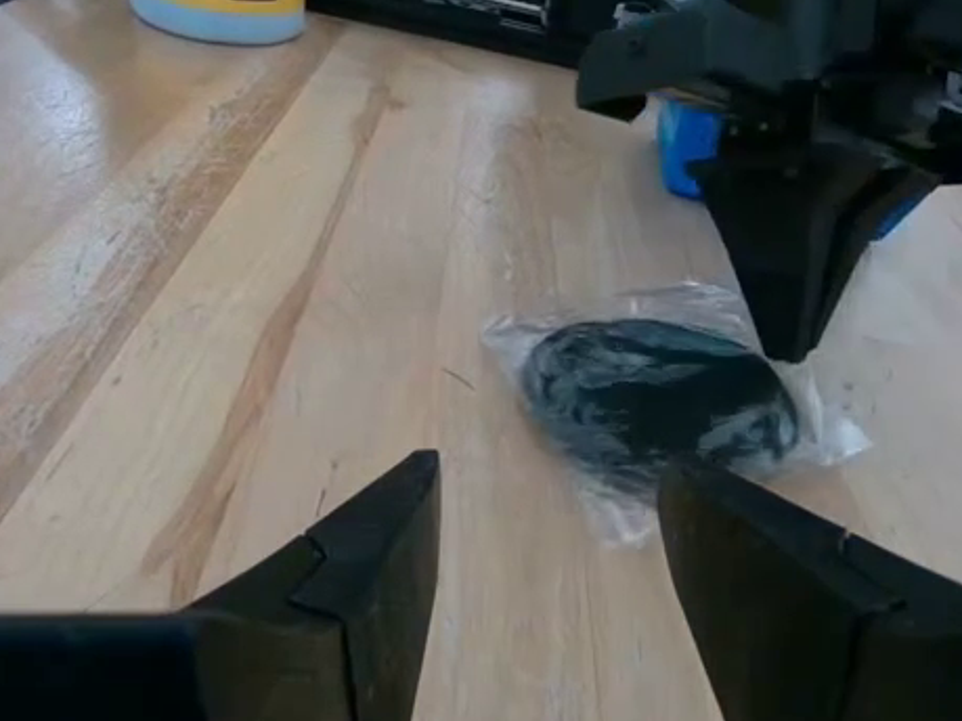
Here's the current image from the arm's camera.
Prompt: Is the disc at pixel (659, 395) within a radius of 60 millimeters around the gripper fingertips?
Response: No.

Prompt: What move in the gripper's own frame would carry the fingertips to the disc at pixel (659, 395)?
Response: 47 millimeters to the right; 32 millimeters down; 109 millimeters forward.

